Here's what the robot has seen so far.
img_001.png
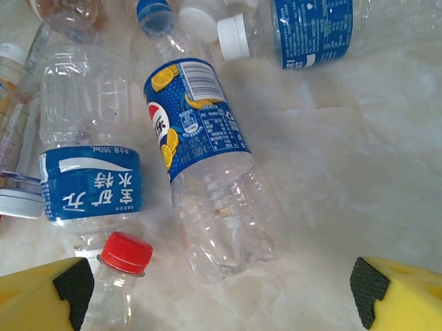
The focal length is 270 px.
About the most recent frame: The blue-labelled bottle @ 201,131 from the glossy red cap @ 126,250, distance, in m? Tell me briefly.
~0.085 meters
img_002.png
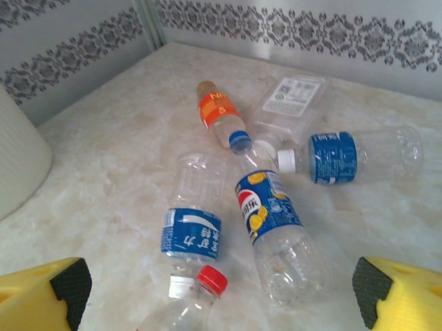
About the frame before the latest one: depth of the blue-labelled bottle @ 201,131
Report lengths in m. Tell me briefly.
About 0.158 meters from the camera.
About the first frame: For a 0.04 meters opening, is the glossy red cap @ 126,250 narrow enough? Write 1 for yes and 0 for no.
1
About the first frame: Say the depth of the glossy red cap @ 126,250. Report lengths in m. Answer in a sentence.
The glossy red cap @ 126,250 sits about 0.164 meters away.
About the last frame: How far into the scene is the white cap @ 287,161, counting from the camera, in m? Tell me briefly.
Somewhere near 0.339 meters.
